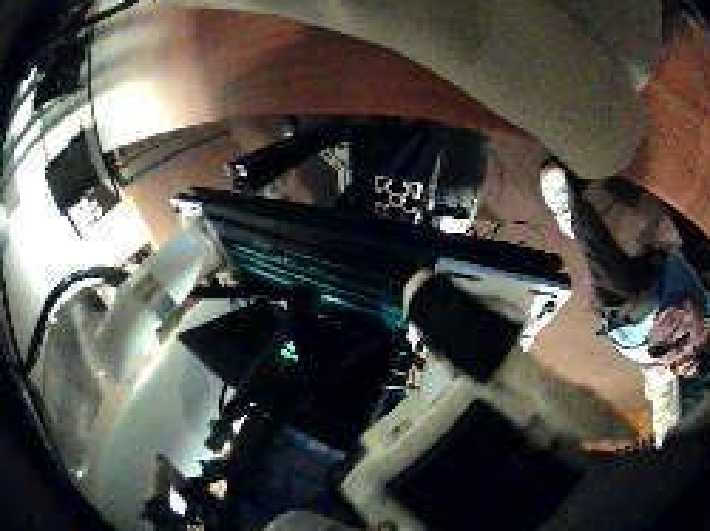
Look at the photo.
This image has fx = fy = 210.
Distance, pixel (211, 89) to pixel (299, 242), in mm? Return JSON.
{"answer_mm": 178}

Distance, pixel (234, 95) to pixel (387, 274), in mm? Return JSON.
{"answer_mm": 195}

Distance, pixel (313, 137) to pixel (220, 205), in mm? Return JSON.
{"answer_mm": 234}

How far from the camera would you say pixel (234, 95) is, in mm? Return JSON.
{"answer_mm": 88}

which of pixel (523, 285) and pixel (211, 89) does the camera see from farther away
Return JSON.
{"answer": "pixel (523, 285)"}

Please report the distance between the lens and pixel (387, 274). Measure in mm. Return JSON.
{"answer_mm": 219}

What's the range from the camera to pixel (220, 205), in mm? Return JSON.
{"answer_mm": 276}

